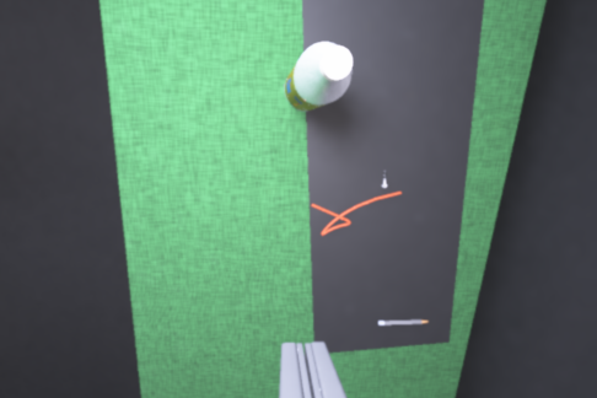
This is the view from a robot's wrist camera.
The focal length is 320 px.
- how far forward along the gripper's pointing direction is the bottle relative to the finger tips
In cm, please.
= 31
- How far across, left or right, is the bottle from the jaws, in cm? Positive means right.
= +4
